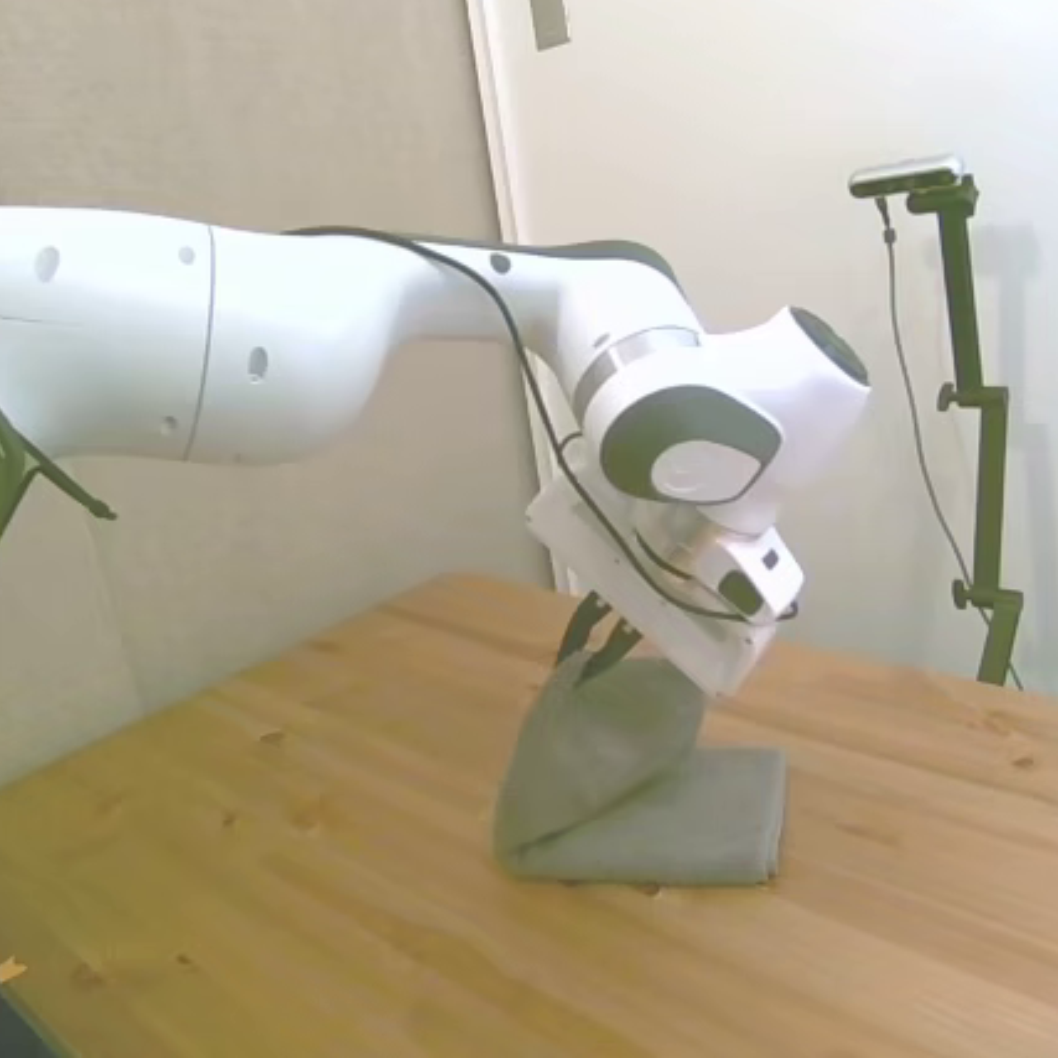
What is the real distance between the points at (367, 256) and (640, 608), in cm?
33.1
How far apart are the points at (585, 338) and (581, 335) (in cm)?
0.5
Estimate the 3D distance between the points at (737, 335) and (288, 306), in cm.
25.9
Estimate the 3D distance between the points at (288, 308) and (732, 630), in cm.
38.1
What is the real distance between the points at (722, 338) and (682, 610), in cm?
21.3
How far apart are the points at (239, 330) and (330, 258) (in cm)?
6.7
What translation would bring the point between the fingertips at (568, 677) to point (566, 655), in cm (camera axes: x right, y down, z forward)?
-0.1, -2.2, -2.0
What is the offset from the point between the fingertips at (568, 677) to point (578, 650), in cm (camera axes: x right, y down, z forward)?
0.8, -2.7, -2.7
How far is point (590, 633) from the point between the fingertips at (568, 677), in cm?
5.9
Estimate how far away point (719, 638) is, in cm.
67.2
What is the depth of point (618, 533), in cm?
69.1
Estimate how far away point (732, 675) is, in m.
0.673
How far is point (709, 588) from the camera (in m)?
0.652
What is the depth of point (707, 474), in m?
0.556
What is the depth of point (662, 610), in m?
0.688
